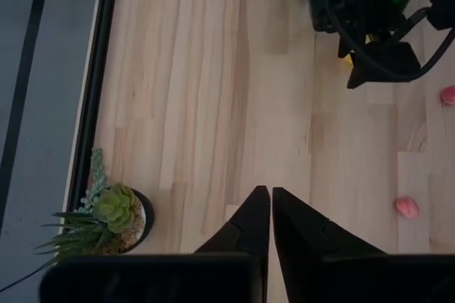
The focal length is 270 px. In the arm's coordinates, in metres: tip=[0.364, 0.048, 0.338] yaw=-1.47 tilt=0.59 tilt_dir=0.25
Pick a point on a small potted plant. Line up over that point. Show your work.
Small potted plant: at (113, 211)
Where the gripper would land: (275, 213)
Offset right in the picture ≈ -0.230 m
Offset up in the picture ≈ 0.003 m
Picture right, in the arm's axes = (cos(yaw), sin(yaw)) = (cos(-1.47), sin(-1.47)) = (0.101, -0.995)
Picture up, in the arm's axes = (-sin(yaw), cos(yaw)) = (0.995, 0.101)
Move = offset right × picture right + offset up × picture up = -0.230 × (0.101, -0.995) + 0.003 × (0.995, 0.101) = (-0.020, 0.229) m
Goal = tip + move = (0.364, 0.048) + (-0.020, 0.229) = (0.344, 0.277) m
Length of the move = √((-0.020)² + 0.229²) = 0.230 m
Lined up before moving (within 0.02 m)? 0.230 ≥ 0.02, so no
